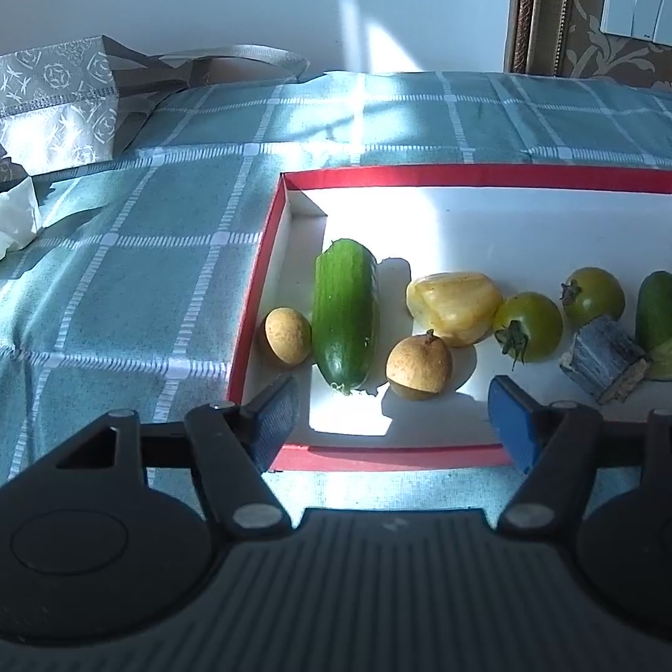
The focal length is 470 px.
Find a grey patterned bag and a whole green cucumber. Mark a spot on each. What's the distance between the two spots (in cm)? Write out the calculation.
Grey patterned bag: at (43, 109), depth ≈ 32.8 cm
Whole green cucumber: at (345, 298), depth ≈ 21.5 cm
Difference across the image ≈ 35.0 cm
Depth difference = 32.8 - 21.5 = 11.3 cm
Distance = √(difference across the image² + depth difference²) = √(35.0² + 11.3²) = 36.8 cm
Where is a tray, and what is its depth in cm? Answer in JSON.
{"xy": [521, 224], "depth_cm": 29.9}
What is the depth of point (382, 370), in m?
0.222
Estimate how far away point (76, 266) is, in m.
0.271
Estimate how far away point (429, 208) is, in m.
0.306
